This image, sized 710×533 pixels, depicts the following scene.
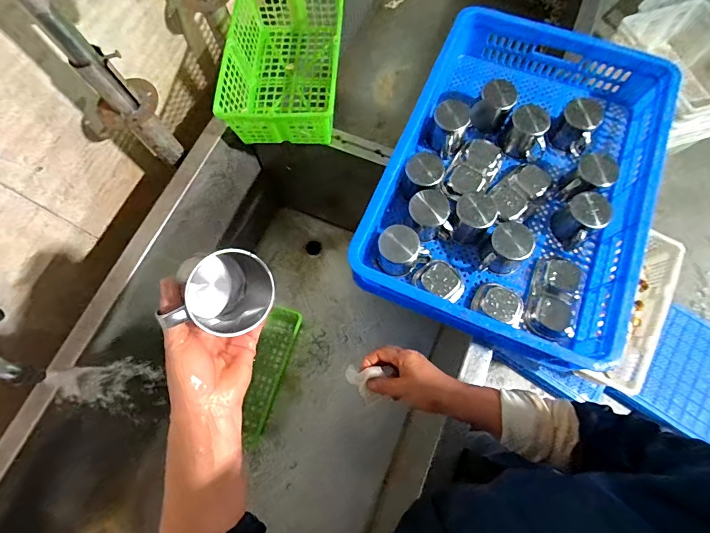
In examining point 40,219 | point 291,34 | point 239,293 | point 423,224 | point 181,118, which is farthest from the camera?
point 181,118

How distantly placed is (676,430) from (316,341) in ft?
3.939

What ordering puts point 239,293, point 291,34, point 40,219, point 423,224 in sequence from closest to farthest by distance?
point 239,293 < point 423,224 < point 40,219 < point 291,34

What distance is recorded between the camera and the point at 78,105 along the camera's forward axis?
25.68 inches

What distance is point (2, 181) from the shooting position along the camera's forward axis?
589mm

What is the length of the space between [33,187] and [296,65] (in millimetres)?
544

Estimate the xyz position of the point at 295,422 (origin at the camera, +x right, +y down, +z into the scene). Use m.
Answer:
(-0.152, 0.400, 0.918)

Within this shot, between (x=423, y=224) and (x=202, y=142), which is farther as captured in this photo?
(x=202, y=142)

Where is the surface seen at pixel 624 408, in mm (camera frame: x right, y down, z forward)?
(918, 484, 1212)

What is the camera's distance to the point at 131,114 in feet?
2.009

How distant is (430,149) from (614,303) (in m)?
0.411

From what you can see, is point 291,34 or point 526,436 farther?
point 291,34

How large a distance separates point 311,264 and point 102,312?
526 millimetres

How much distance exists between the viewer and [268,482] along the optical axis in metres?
0.869

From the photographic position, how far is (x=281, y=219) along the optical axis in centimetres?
101.3

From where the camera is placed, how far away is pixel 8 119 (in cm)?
56.4

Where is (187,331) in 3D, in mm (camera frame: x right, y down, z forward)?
(-145, 57, 313)

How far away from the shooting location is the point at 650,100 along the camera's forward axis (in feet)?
2.139

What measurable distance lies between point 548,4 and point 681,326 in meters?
1.158

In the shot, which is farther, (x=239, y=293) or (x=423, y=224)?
(x=423, y=224)

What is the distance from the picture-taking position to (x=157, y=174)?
0.862 metres

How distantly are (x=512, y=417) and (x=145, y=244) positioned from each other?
0.657 meters

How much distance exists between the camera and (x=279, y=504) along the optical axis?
85.5cm
